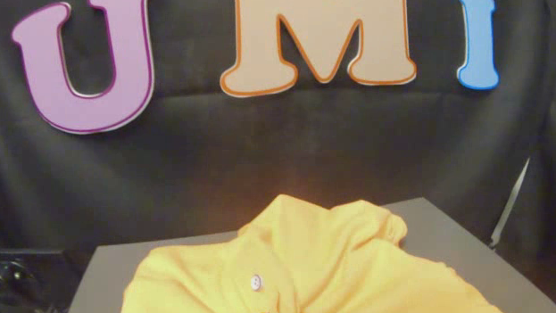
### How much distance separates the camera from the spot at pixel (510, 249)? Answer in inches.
31.4 in

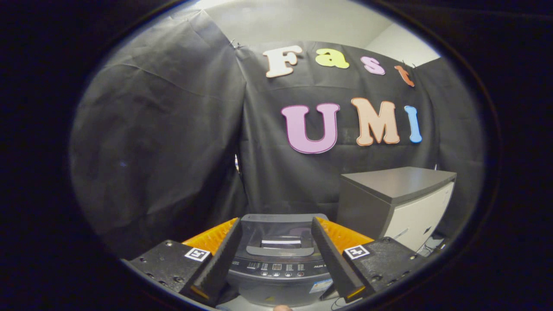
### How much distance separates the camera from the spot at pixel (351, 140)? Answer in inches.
27.4 in

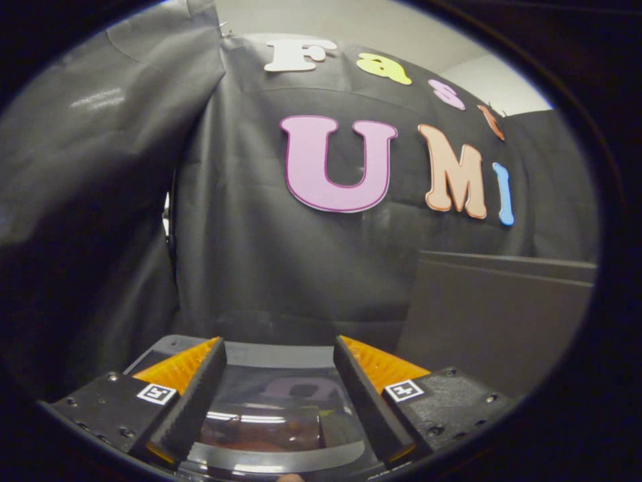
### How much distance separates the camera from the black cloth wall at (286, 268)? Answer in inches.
21.3 in

